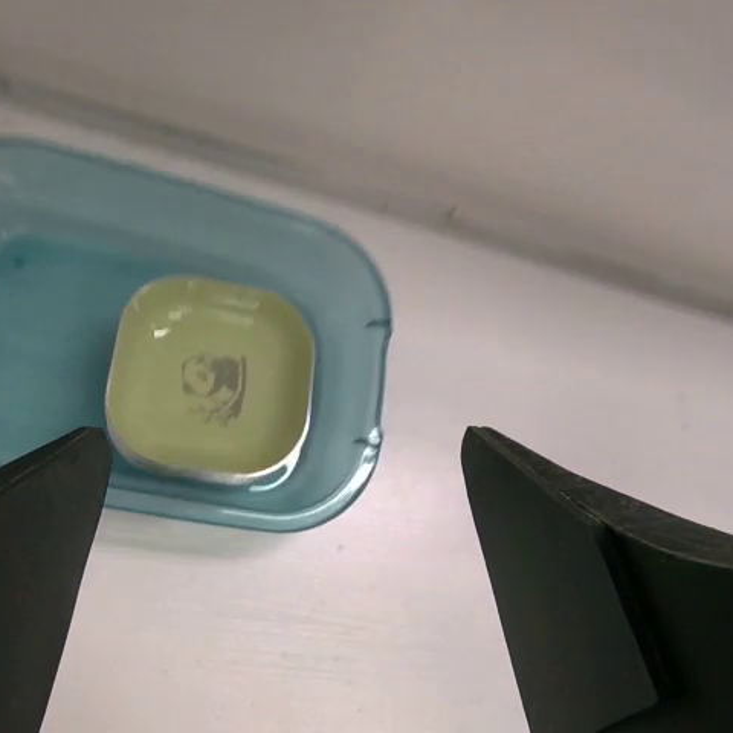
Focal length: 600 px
What's the distance from my viewpoint to the light green plate?
A. 25.9 centimetres B. 8.2 centimetres C. 14.6 centimetres D. 45.8 centimetres
-> D.
What's the actual width across the light green plate?
A. 29.7 centimetres B. 14.9 centimetres C. 59.2 centimetres
-> B.
